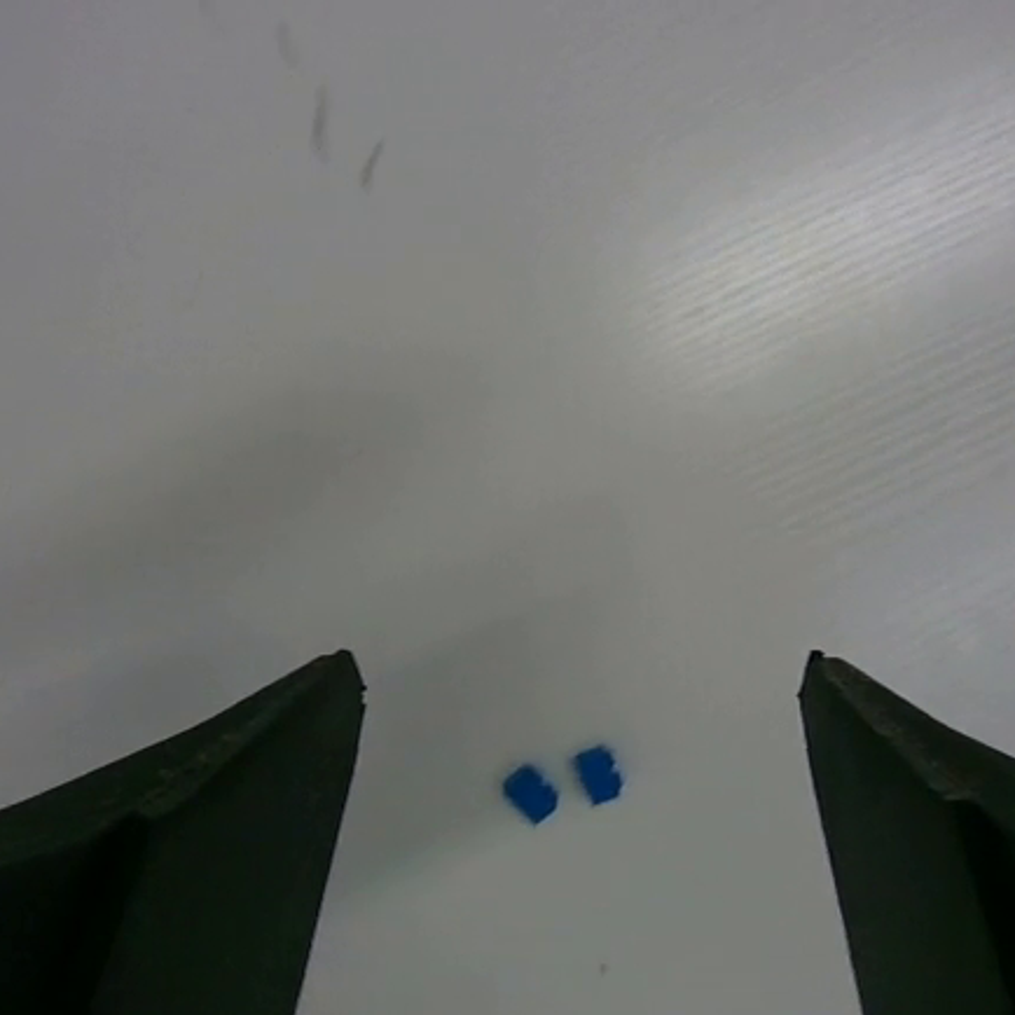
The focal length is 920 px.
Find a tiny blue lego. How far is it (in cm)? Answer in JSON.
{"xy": [529, 793], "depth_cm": 28.8}
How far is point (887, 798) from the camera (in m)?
0.103
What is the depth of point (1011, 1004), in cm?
7.1
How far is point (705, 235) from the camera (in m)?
0.261
